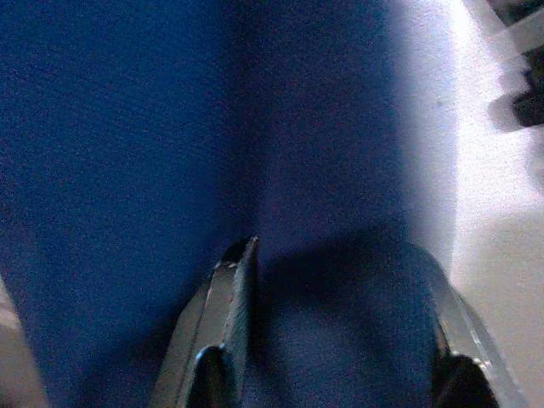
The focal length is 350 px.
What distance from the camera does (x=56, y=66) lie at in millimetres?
74

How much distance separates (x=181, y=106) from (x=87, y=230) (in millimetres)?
40

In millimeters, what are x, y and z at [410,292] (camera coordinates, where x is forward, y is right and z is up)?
(72, 28, -19)

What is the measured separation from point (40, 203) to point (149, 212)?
0.085 feet

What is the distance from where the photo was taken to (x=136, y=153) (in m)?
0.083

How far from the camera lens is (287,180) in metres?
0.087

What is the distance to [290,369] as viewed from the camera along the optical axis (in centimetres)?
8.6

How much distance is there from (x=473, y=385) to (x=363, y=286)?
0.089 feet

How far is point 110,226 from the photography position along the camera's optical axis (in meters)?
0.088

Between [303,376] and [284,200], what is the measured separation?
0.143ft

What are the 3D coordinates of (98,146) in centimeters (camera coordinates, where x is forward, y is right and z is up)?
(8.1, -4.1, 1.3)

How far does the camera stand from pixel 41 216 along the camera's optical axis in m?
0.086

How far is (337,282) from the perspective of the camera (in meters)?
0.084

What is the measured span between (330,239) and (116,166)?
55 millimetres

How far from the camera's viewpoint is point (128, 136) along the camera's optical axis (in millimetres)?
82

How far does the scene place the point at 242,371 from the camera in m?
0.081

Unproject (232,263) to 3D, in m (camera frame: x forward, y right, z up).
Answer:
(0.083, -0.010, -0.014)

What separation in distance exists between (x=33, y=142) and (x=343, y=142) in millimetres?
70
